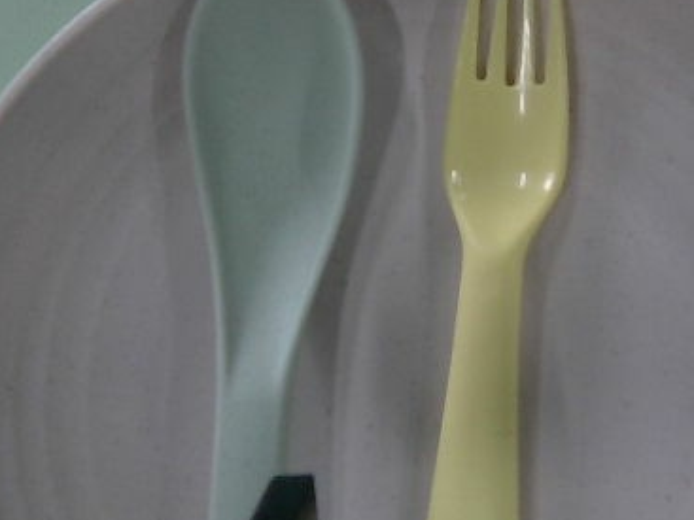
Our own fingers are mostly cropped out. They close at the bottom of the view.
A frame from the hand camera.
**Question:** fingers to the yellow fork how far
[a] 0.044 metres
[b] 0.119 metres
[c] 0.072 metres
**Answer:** [c] 0.072 metres

